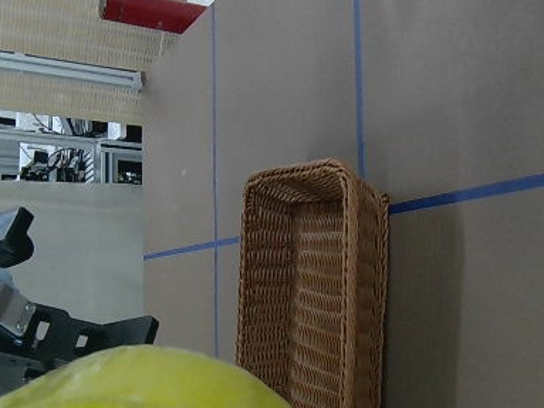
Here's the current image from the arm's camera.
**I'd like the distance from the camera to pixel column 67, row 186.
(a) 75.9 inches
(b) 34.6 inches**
a

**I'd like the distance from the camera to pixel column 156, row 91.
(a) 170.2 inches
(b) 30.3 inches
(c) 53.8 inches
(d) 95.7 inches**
c

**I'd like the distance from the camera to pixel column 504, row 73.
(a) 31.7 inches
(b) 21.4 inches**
b

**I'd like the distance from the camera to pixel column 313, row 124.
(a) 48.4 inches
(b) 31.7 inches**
b

